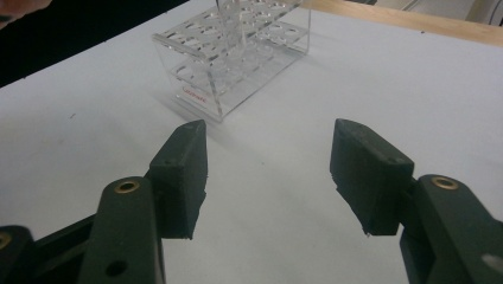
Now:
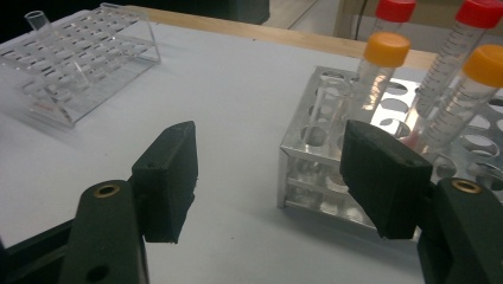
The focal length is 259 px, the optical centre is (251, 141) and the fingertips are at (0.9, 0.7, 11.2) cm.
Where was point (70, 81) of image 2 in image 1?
[227, 70]
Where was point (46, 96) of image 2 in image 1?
[202, 85]
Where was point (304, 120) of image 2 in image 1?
out of view
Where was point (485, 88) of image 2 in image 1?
out of view
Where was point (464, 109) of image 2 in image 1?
out of view
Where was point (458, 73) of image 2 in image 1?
out of view
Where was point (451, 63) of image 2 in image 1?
out of view
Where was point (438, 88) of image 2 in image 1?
out of view
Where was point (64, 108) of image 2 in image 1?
[219, 100]
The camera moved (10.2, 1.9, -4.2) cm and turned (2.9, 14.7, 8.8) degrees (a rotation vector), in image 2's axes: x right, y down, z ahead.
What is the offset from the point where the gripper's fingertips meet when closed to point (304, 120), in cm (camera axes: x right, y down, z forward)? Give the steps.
In image 1: out of view, so can't triangulate
Depth ≈ 17.3 cm
Right of the camera = (x - centre x) · depth / focal length = (304 - 251) · 17.3 / 259 = 3.5 cm
Down from the camera = (y - centre y) · depth / focal length = (120 - 141) · 17.3 / 259 = -1.4 cm
Offset = (right, down, depth) - fingertips = (3.5, -1.4, 17.3) - (0.9, 0.7, 11.2) = (2.6, -2.1, 6.1) cm
Between the fingers? no
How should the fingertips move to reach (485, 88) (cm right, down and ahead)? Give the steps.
In image 1: out of view, so can't triangulate
Depth ≈ 12.1 cm
Right of the camera ≈ 11.1 cm
Down from the camera ≈ -2.5 cm
Offset = (right, down, depth) - fingertips = (11.1, -2.5, 12.1) - (0.9, 0.7, 11.2) = (10.2, -3.2, 0.9) cm
Between the fingers? no
